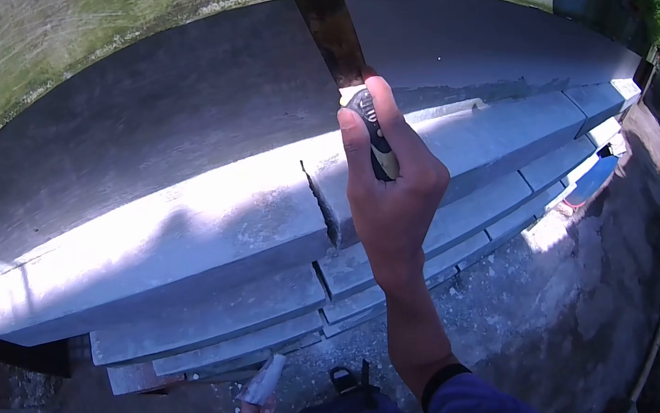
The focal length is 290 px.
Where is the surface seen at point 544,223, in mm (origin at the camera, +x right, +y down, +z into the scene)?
(1632, 117, 1710)

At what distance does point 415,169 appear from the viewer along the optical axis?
0.187 meters

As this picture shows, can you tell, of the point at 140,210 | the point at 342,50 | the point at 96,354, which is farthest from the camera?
the point at 96,354

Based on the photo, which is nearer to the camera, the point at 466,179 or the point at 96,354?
the point at 466,179

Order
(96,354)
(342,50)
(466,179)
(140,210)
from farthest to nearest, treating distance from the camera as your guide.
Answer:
(96,354)
(466,179)
(140,210)
(342,50)

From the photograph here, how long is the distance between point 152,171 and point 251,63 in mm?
139

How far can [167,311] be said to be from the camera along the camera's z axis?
1.502 feet

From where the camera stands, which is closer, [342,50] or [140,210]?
[342,50]

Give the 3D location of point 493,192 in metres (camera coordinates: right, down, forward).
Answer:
(0.394, -0.034, 0.606)

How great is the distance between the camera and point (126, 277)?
8.88 inches

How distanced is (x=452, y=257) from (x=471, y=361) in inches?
37.96

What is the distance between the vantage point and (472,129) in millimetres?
341

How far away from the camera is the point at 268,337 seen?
690 millimetres

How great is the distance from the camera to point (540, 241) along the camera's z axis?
1669mm

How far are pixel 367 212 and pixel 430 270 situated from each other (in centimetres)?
67.4

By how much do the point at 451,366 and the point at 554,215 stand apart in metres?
2.262

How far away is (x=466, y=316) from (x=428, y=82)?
1554mm

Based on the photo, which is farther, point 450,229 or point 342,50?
point 450,229

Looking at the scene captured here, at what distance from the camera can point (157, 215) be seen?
10.37 inches

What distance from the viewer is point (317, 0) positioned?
0.161 meters

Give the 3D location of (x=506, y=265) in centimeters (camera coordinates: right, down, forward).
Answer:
(116.5, 37.2, 158.8)

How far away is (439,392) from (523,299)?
5.499 ft

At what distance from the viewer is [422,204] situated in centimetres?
19.5
